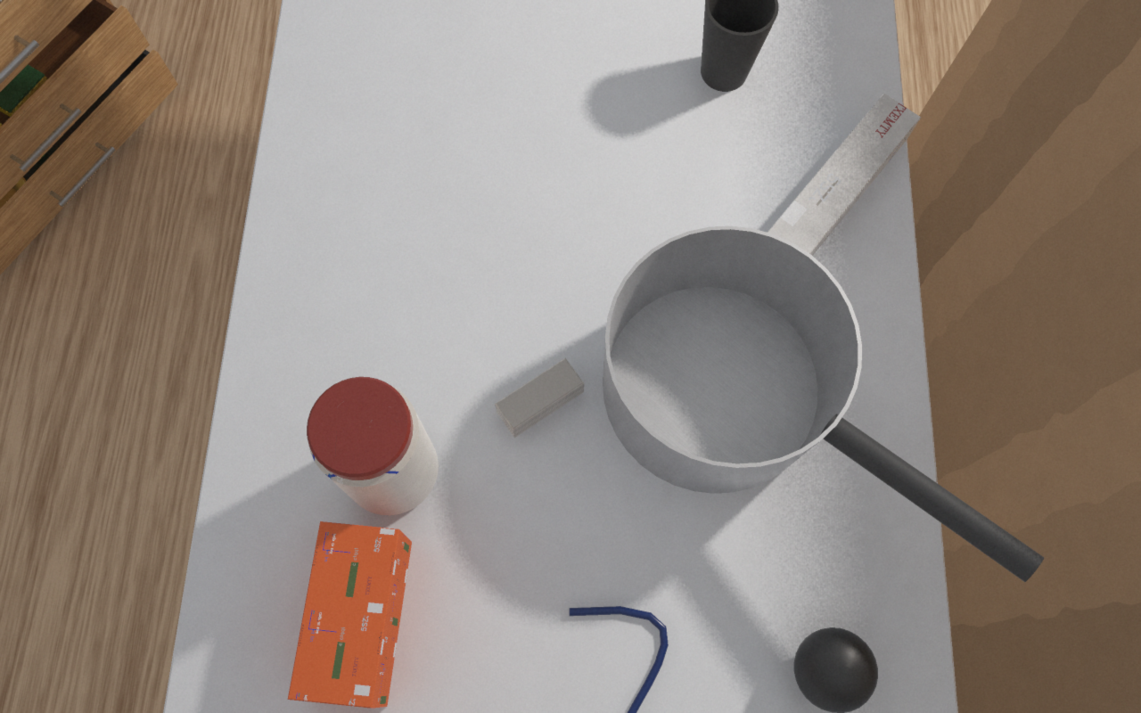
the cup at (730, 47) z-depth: 876 mm
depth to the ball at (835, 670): 714 mm
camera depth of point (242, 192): 1754 mm
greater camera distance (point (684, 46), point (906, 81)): point (906, 81)
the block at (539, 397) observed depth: 816 mm
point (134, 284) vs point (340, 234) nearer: point (340, 234)
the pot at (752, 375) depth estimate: 851 mm
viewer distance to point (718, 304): 873 mm
